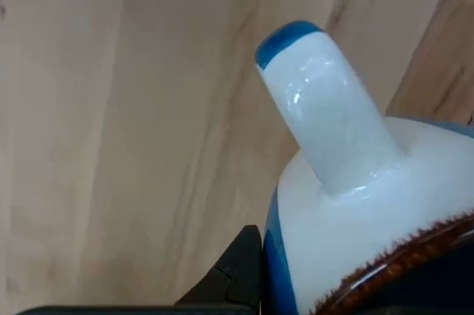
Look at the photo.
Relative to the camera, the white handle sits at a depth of 6 cm.
